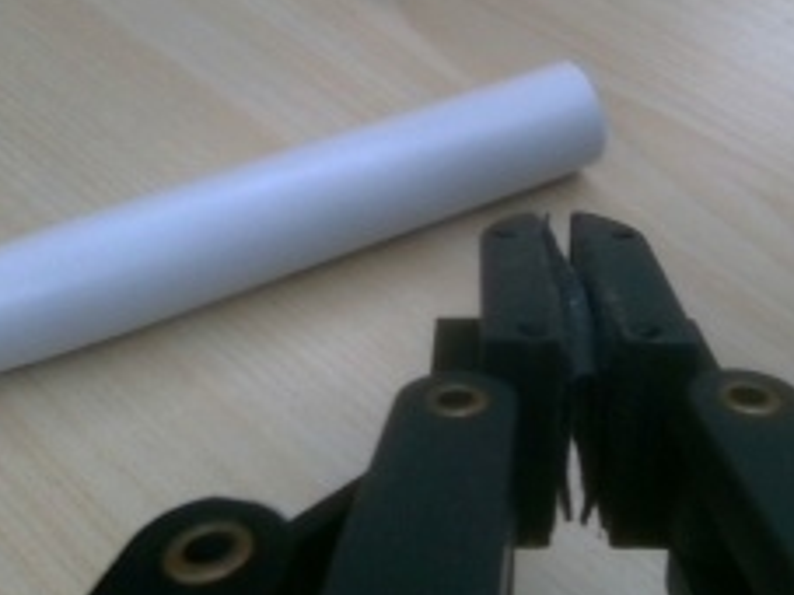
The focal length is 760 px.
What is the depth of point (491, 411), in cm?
6.9
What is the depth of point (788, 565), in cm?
5.1
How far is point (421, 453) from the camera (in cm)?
6.3
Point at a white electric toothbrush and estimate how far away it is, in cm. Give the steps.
Location: (218, 232)
Opposite edges: (150, 198), (185, 308)
Span in the image = √((185 − 150)² + (308 − 198)²) = 115 px
Real span ≈ 2.3 cm
Distance = focal length × real span / span in the image = 760 × 2.3 / 115 = 15.2 cm
